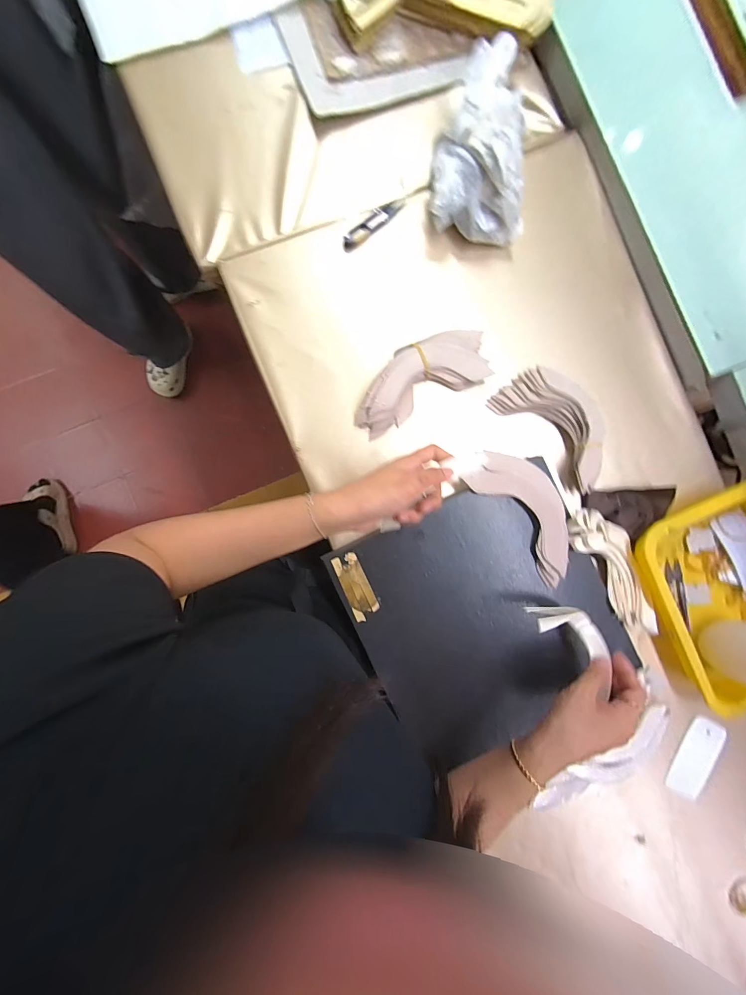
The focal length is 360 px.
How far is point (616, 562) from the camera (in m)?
0.43
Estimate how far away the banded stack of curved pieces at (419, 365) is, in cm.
44.8
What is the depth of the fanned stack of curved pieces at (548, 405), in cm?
46.5
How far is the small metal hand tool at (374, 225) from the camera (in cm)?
46.8
